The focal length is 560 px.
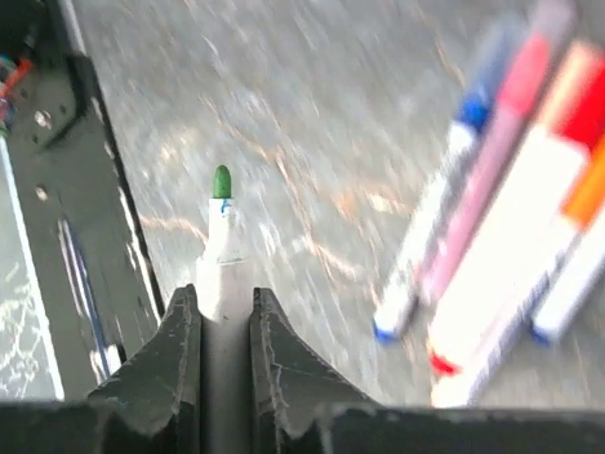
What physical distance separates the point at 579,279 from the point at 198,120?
20.6cm

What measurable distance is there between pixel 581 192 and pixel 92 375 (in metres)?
0.305

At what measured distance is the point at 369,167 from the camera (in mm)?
254

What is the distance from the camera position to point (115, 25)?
1.173 ft

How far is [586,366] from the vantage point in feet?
0.678

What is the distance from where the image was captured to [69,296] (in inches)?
14.83

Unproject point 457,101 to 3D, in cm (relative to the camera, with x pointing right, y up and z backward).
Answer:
(6.1, 5.1, -23.4)

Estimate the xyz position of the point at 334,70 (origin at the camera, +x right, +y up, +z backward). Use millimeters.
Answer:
(14, 73, -265)

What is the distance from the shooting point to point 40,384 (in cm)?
39.5

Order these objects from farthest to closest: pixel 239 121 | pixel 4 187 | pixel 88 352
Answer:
1. pixel 4 187
2. pixel 88 352
3. pixel 239 121

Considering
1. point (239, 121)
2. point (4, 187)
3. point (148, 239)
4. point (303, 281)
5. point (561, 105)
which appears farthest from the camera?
point (4, 187)

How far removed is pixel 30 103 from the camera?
1.310ft

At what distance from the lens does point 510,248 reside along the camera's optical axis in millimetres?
209

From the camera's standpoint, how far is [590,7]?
0.685 feet

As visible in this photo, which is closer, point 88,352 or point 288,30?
point 288,30

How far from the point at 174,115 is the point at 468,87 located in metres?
0.170

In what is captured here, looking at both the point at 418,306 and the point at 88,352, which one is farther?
the point at 88,352

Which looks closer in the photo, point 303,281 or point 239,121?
point 303,281

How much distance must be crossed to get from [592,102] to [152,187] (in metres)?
0.233

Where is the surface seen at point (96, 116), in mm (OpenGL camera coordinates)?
(-140, 75, -365)

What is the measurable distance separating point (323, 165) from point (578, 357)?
0.130 meters

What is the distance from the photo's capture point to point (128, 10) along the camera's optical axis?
1.151ft

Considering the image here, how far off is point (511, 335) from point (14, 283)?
0.365 m
